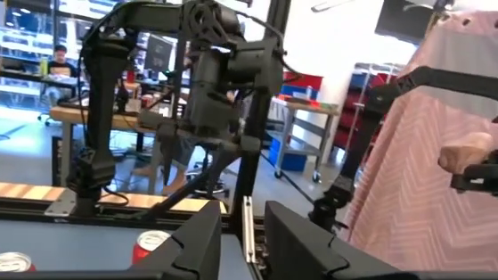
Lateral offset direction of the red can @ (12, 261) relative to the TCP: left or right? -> left
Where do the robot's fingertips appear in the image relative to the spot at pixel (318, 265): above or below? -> above
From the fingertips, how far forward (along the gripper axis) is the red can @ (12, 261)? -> 18.1 cm
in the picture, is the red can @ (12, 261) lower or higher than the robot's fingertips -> lower
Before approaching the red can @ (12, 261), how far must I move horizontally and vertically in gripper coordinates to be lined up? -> left by 25.2 cm; down by 17.0 cm
